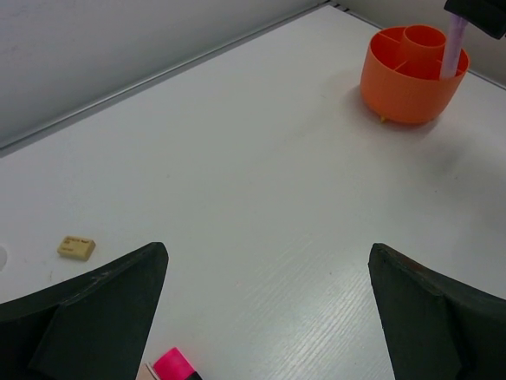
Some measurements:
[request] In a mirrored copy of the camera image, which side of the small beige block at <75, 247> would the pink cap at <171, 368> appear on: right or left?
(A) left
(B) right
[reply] A
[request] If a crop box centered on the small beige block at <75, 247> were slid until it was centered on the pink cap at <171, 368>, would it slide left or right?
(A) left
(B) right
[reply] B
